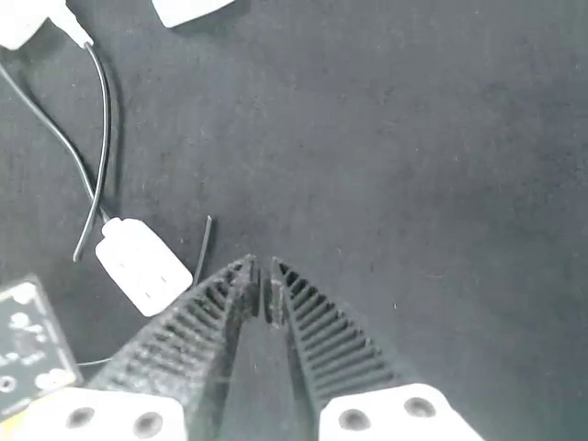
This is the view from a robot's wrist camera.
Prompt: What's the depth to the black cloth table cover located at (441,139)?
Response: 24.1 centimetres.

Prompt: What's the depth to the spot at (64,185)?
Response: 25.1 centimetres.

Prompt: What's the depth to the spot at (457,390)?
Response: 22.7 centimetres.

Prompt: What's the depth to the spot at (322,344)?
Response: 9.3 centimetres.

Prompt: What's the depth to the spot at (480,96)?
Response: 24.2 centimetres.

Prompt: What's the depth to the spot at (503,26)?
Response: 24.5 centimetres.

Prompt: Length of the straight line joining the black cloth table cover located at (441,139) and the spot at (478,71)?
Response: 4.6 centimetres.

Prompt: Report the depth value at the spot at (478,71).
Response: 24.4 centimetres.

